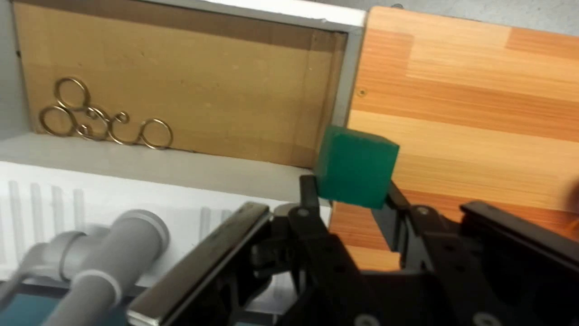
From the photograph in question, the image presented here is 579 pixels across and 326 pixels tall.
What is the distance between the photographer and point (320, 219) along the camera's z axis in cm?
12.0

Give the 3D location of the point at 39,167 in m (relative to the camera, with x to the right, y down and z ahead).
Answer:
(-0.212, 0.003, 0.281)

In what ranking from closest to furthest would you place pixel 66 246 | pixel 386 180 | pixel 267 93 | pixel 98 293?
pixel 386 180, pixel 98 293, pixel 66 246, pixel 267 93

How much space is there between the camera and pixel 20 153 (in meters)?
0.306

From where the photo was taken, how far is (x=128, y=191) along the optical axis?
0.942 ft

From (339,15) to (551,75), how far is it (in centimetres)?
17.0

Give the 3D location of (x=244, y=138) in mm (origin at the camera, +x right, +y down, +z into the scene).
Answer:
(-51, -28, 371)

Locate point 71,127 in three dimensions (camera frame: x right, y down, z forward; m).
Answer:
(-0.240, -0.040, 0.365)

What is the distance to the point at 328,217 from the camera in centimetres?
28.6

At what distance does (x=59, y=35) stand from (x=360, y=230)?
1.143ft

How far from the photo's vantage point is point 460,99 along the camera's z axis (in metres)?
0.259

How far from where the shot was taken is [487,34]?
0.805 feet

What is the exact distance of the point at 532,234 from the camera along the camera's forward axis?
0.363 ft

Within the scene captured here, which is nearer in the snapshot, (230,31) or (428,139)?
(428,139)

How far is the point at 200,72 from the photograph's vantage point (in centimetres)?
34.4

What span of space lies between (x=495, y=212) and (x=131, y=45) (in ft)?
1.132

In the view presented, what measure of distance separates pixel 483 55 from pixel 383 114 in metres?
0.084

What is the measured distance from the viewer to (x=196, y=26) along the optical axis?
326 mm

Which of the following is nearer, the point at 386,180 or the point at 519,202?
the point at 386,180

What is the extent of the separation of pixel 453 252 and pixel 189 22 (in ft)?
1.040

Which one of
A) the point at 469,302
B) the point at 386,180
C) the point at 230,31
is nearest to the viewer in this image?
the point at 469,302

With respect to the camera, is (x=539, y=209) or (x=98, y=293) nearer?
(x=98, y=293)

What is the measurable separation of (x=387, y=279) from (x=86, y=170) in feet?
0.931
